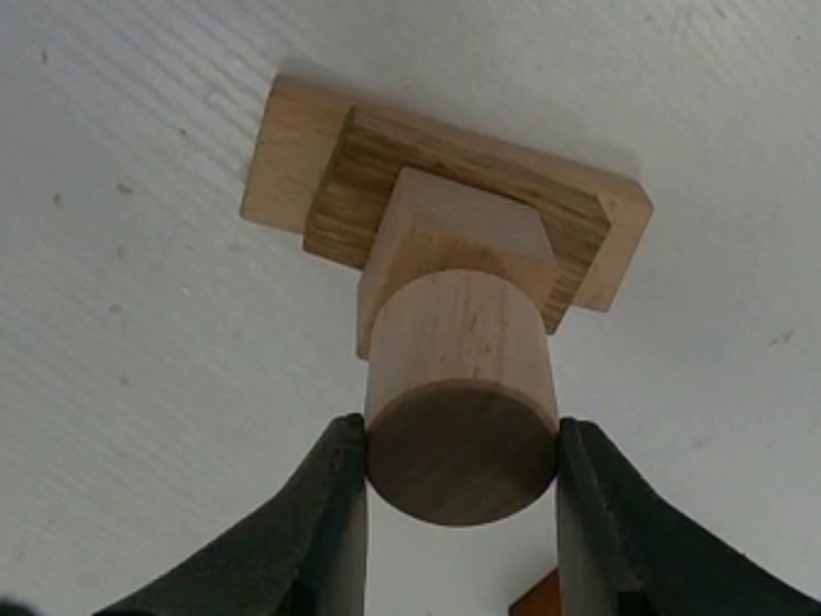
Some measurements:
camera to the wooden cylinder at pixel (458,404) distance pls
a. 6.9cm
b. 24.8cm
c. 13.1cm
c.
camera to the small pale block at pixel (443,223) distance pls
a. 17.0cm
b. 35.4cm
a.
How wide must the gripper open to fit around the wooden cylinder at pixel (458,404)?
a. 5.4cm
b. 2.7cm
b.
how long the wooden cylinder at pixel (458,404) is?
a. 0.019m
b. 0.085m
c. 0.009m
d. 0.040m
d.
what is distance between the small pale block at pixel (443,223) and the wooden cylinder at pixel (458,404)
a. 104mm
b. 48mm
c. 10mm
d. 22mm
b.
